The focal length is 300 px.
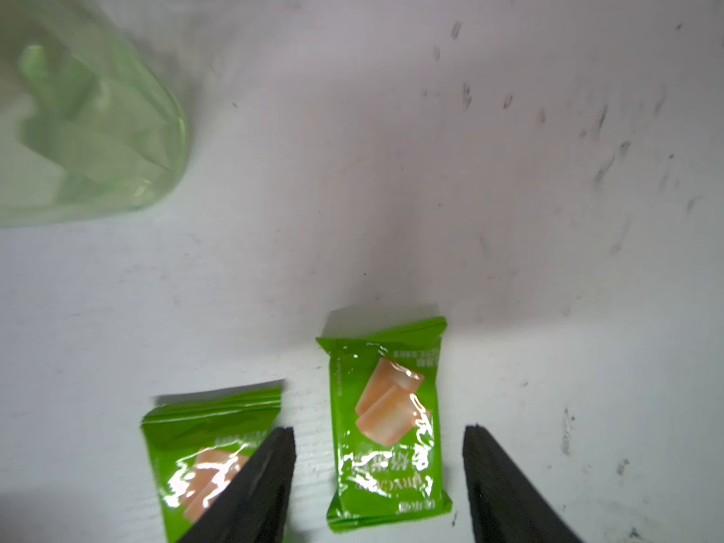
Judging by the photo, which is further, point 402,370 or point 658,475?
point 658,475

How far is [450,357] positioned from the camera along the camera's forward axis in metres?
0.13

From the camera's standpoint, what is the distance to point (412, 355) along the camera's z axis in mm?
117

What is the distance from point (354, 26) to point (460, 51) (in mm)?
44

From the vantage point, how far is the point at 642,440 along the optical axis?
0.14 m

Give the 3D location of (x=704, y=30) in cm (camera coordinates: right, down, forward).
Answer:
(14.9, -9.8, 12.4)

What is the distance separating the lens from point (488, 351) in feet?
0.43

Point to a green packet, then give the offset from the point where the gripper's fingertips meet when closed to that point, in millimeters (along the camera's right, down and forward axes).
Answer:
(385, 404), offset (4, -1, 24)

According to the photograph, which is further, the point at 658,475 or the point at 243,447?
the point at 658,475

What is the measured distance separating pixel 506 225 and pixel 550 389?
72mm

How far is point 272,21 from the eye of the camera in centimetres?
12.0

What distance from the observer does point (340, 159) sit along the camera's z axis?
125mm

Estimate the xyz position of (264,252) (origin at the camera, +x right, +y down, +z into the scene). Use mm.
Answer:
(-40, -7, 128)

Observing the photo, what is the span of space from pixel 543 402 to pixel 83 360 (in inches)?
7.71

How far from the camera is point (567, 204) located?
0.422 ft

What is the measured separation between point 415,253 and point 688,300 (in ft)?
0.42

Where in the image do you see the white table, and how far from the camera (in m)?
(552, 235), 0.129 m

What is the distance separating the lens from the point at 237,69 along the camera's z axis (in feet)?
0.40
